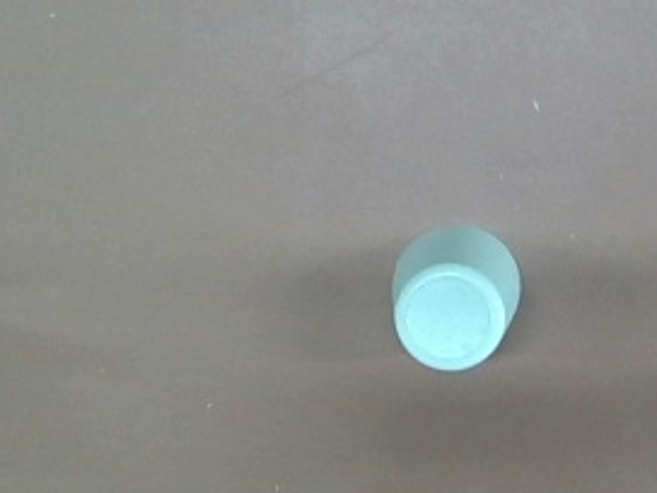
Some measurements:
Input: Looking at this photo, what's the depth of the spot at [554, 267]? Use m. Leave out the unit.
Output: 0.544
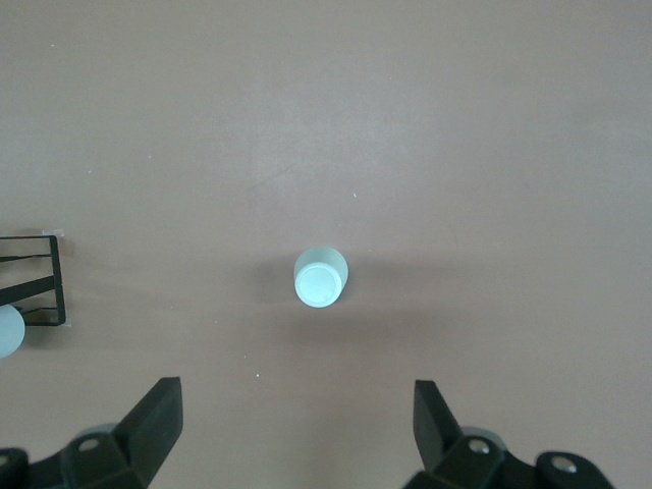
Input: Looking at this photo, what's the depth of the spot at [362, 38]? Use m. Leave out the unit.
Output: 0.515
